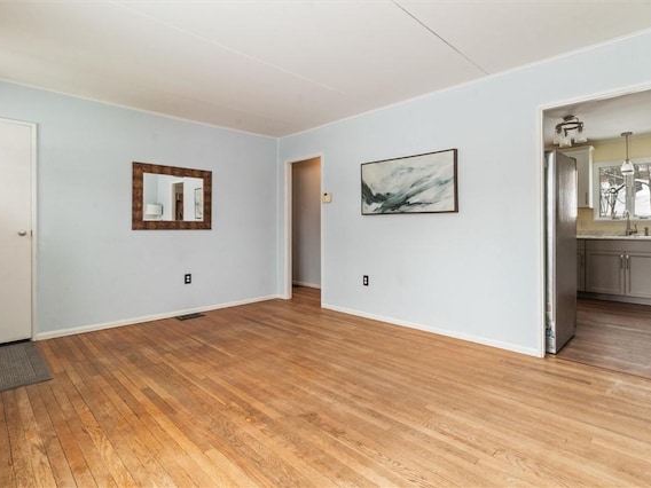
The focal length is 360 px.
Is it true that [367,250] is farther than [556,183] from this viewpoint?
Yes

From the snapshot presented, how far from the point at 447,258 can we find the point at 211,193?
3097 millimetres

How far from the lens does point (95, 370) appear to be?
2833mm

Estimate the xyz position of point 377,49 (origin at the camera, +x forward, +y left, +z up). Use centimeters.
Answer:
(275, -40, 148)

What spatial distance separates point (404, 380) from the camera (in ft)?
8.37

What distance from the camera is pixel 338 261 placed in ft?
15.5

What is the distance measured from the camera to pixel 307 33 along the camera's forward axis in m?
2.52

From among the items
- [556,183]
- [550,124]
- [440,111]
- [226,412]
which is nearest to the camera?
[226,412]

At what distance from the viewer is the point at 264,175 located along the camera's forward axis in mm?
5423

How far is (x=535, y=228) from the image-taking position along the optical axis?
9.65 ft

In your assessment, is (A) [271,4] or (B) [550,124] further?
(B) [550,124]

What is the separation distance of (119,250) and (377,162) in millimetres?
3049

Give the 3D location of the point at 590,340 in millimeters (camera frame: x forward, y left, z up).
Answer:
(3332, -2499, -910)

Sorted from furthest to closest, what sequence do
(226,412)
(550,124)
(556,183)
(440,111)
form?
1. (550,124)
2. (440,111)
3. (556,183)
4. (226,412)

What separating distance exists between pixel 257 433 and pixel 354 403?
619mm

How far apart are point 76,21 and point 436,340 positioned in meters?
3.71

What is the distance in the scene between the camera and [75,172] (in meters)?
3.79

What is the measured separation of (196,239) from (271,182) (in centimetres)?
144

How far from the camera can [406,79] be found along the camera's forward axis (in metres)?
3.32

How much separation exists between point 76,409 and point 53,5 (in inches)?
95.8

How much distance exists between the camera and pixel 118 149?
4.06 m

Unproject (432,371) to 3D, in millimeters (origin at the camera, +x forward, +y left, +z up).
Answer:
(2697, -806, -957)
